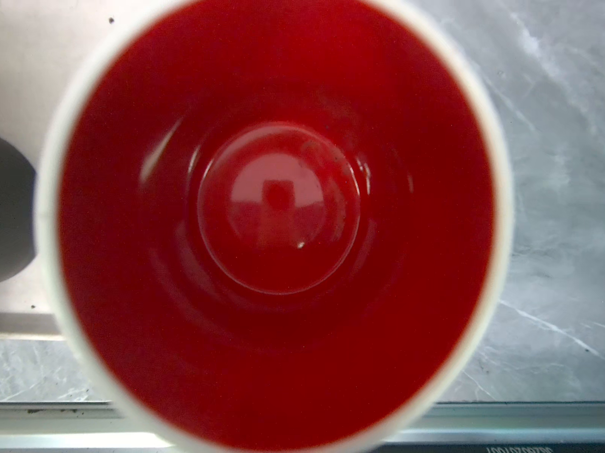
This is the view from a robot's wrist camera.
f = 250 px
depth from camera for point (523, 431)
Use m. 0.178 metres
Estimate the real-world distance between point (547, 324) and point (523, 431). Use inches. 2.7 inches
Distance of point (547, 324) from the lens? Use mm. 169 millimetres
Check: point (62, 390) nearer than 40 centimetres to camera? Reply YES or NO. YES
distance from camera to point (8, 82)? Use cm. 12.4 centimetres
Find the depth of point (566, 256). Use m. 0.164 metres
